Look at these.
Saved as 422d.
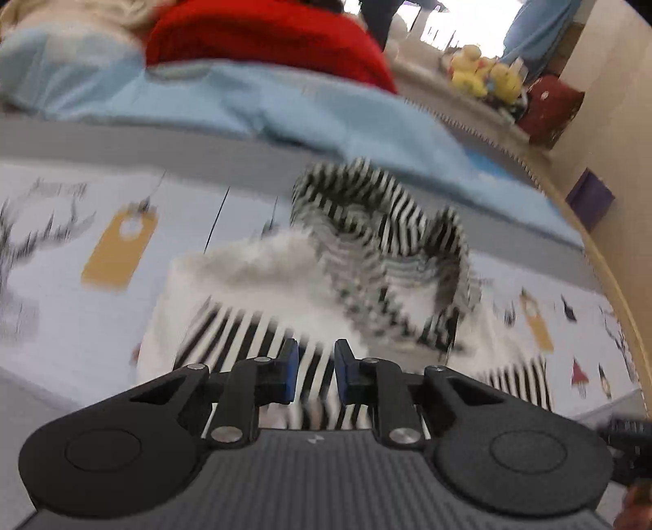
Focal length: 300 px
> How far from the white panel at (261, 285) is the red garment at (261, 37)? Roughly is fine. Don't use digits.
Four hundred eighty-seven millimetres.
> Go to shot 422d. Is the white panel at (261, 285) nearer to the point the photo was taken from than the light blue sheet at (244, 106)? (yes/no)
Yes.
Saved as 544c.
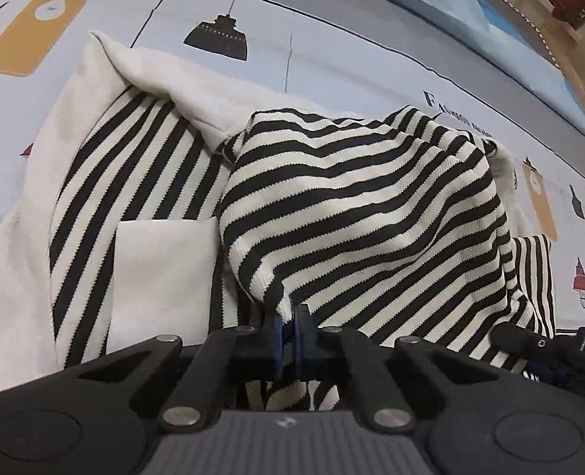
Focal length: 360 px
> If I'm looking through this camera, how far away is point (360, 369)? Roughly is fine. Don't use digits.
Eighty-one millimetres.
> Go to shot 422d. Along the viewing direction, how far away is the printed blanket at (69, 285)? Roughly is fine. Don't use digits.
Two hundred forty-four millimetres.
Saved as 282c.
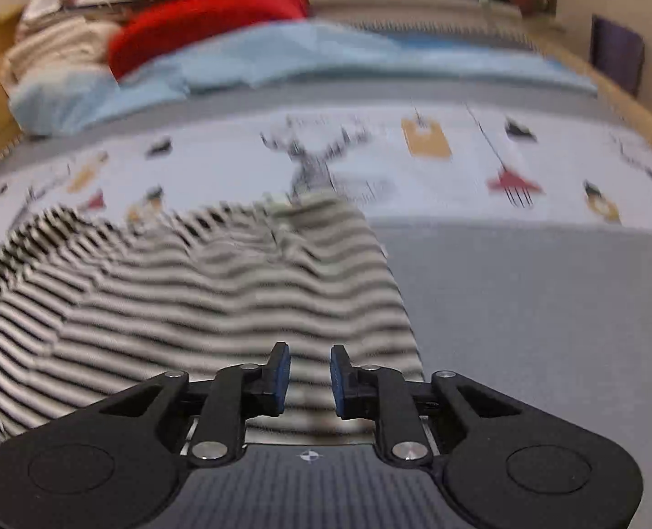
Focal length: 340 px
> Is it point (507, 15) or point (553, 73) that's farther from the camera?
Point (507, 15).
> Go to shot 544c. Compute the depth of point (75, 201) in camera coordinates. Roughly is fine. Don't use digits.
One hundred eighty millimetres.
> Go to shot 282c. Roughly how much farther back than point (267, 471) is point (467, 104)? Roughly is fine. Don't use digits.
Four hundred eighty-nine millimetres.
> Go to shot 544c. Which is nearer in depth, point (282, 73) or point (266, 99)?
Point (266, 99).
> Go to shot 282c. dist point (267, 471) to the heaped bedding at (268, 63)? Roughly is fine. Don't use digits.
Eight hundred twenty-four millimetres.
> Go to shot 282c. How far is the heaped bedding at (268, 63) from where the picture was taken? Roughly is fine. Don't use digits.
Six hundred eighty-nine millimetres.
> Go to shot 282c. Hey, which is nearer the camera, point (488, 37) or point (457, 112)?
Point (457, 112).
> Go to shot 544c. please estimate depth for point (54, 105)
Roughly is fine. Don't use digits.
One hundred eighty-nine millimetres.
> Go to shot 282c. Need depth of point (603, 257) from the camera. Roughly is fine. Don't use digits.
Two hundred eighty-five millimetres.
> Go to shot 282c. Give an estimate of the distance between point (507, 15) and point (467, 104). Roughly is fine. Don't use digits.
Eight hundred seventy-three millimetres.
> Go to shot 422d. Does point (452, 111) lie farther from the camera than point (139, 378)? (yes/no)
Yes.
